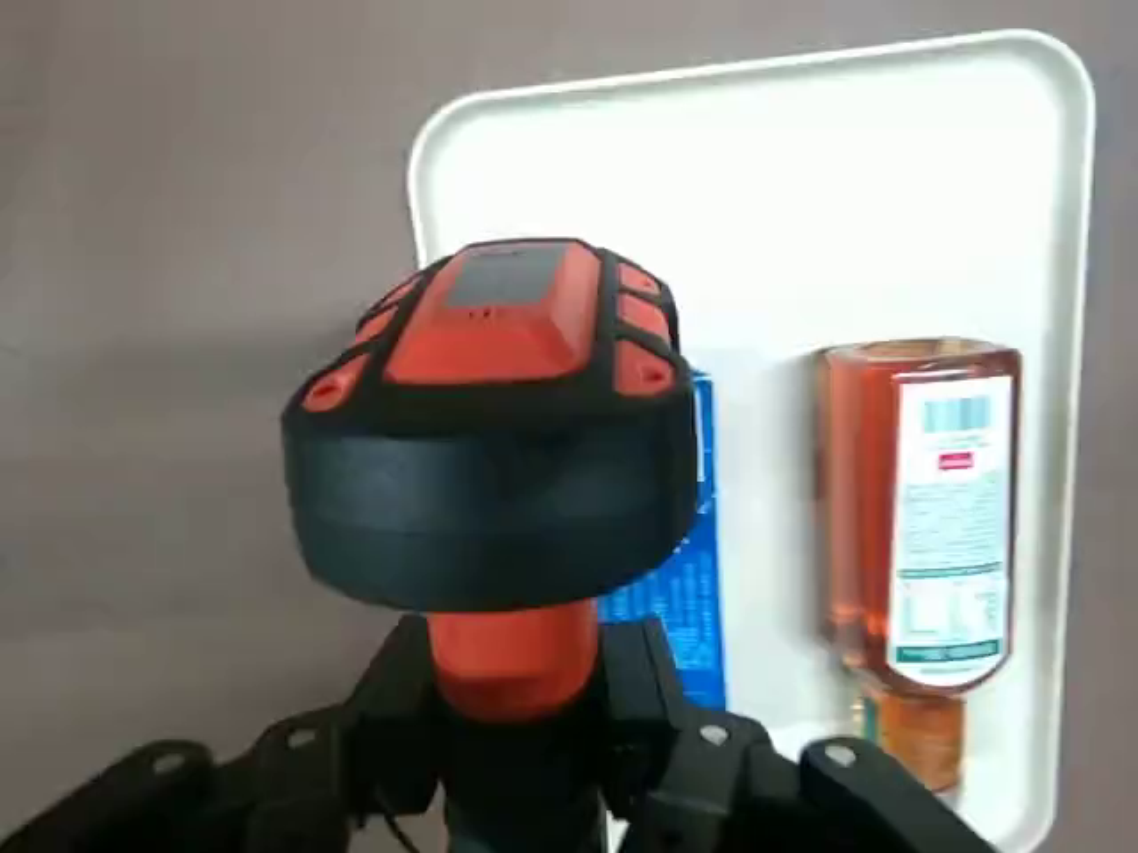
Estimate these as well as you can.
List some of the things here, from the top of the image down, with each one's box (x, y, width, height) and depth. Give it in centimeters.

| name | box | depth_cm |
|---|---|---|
| white tray | [409, 32, 685, 821] | 27.9 |
| amber liquid bottle | [818, 339, 203, 452] | 23.8 |
| blue package | [599, 373, 126, 336] | 25.6 |

